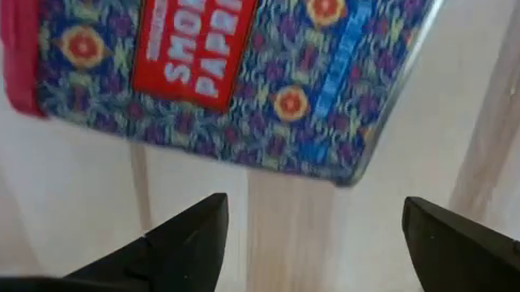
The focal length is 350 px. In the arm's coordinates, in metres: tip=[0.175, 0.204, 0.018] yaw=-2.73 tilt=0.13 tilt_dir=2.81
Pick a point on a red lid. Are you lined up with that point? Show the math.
Red lid: at (18, 14)
Spot straight below the gripper: (304, 162)
Gap right in the image ≈ -0.062 m
Gap up in the image ≈ 0.059 m
Image right, in the arm's axes = (cos(yaw), sin(yaw)) = (cos(-2.73), sin(-2.73)) = (-0.916, -0.400)
Image up, in the arm's axes = (-sin(yaw), cos(yaw)) = (0.400, -0.916)
Move = gap right · image right + gap up · image up = -0.062 · (-0.916, -0.400) + 0.059 · (0.400, -0.916) = (0.080, -0.029) m
New position = tip + move = (0.175, 0.204) + (0.080, -0.029) = (0.255, 0.175) m
Distance to move = √(0.080² + (-0.029)²) = 0.085 m
Lined up (within 0.02 m)? 0.085 ≥ 0.02, so no
